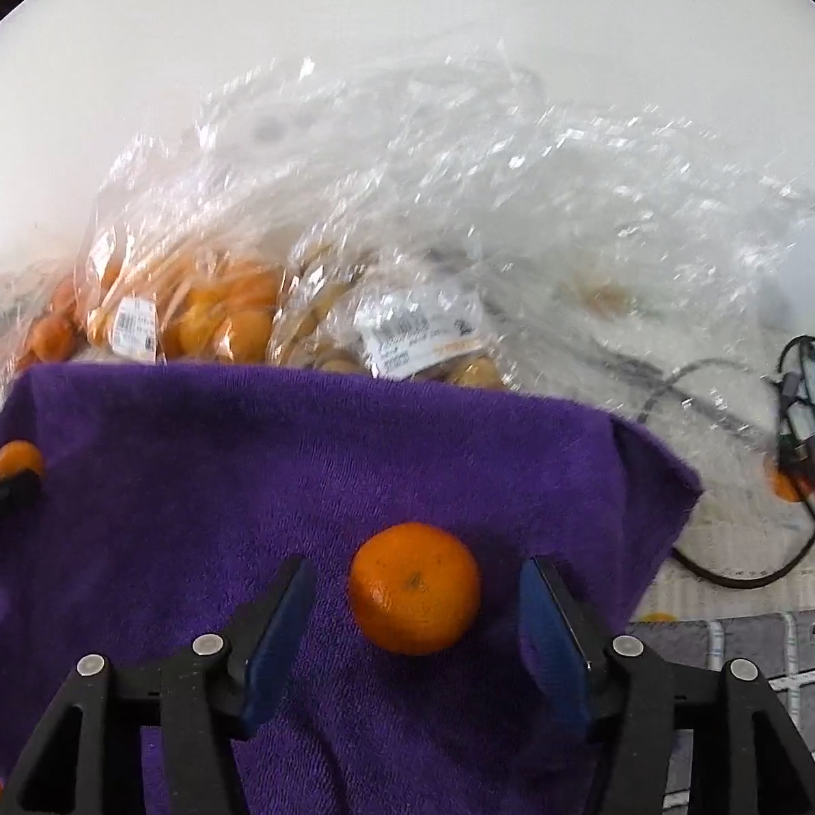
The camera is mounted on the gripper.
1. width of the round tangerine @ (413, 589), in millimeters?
39 millimeters.
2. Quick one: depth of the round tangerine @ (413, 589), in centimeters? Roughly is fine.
11 centimeters.
